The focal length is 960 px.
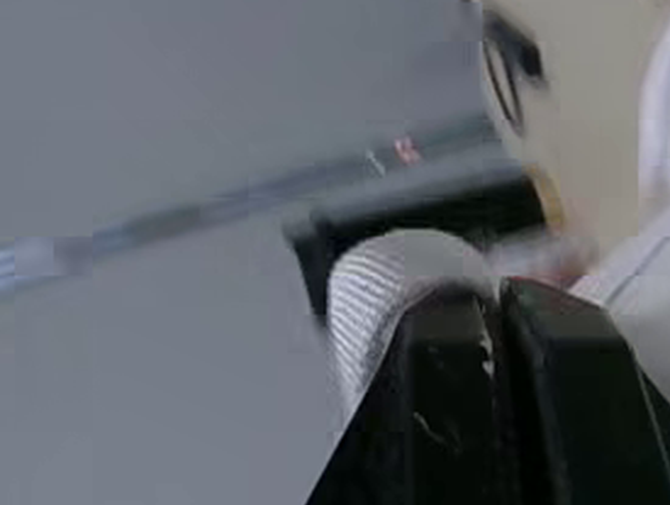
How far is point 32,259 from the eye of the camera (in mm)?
1013

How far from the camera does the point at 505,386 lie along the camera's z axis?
0.245 feet

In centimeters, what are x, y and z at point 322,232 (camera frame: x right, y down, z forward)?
(-0.7, -1.3, 64.4)

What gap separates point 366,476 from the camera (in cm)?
6.7

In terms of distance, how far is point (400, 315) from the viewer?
0.09 meters

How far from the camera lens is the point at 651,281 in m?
0.12

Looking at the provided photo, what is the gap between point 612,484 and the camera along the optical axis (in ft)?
0.21

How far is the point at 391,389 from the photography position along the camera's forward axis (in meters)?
0.07

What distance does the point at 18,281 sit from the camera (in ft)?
3.28

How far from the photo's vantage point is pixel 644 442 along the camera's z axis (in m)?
0.07
